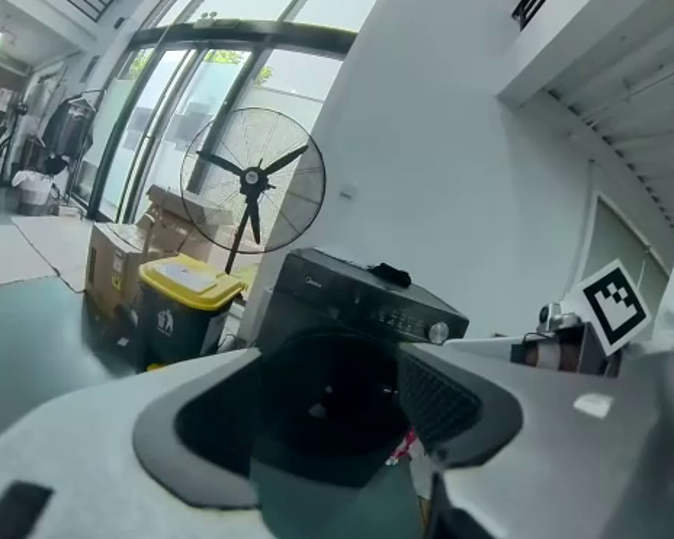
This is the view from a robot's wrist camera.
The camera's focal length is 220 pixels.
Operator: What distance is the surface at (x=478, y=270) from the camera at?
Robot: about 1.367 metres
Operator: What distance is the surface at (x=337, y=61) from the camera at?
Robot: about 1.500 metres
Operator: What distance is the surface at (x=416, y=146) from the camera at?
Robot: about 1.271 metres
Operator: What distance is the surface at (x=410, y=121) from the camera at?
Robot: about 1.247 metres
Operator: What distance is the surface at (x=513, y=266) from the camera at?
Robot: about 1.350 metres
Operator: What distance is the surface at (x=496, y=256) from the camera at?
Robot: about 1.347 metres
